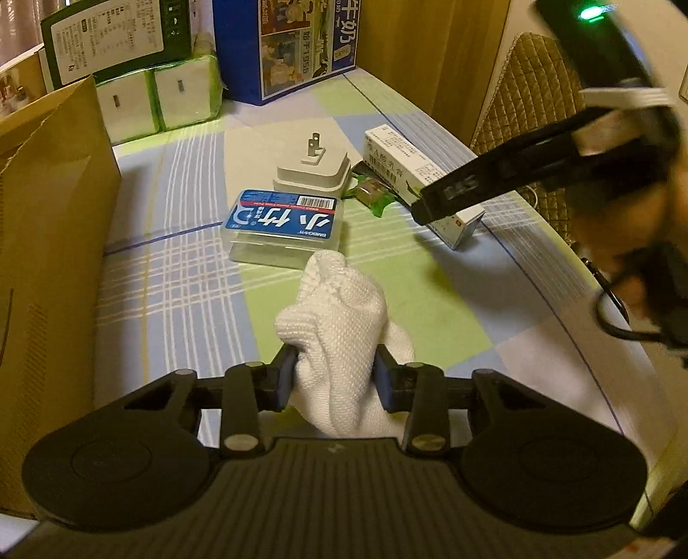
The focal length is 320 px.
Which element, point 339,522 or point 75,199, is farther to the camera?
point 75,199

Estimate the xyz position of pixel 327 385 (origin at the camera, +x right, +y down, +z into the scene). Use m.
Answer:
(-0.003, 0.046, 0.123)

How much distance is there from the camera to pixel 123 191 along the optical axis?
282 mm

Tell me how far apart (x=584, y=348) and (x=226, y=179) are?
1.187 ft

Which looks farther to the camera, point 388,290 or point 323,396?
point 388,290

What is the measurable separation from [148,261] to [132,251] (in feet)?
0.076

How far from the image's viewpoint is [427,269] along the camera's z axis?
241mm

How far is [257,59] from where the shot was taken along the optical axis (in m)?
0.358

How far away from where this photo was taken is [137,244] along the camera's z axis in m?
0.239

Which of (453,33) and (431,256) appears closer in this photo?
(431,256)

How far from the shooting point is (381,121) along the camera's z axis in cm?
40.2

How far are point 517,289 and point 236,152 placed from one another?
0.316m

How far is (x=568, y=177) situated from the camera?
101mm

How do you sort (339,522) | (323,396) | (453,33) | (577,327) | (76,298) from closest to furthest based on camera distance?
(339,522) < (323,396) < (76,298) < (577,327) < (453,33)

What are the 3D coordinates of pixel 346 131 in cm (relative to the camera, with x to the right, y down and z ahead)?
(1.3, -17.6, 37.5)

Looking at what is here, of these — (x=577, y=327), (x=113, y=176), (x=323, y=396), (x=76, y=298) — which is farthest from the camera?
(x=113, y=176)

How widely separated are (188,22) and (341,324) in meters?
0.399

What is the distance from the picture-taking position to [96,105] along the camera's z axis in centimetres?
21.3

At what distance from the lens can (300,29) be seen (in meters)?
0.383

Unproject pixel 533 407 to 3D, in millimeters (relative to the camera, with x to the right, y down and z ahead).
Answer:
(53, 36, 69)

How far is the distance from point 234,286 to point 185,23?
335 mm

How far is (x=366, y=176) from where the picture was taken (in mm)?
298

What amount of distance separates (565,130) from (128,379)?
26.9 centimetres
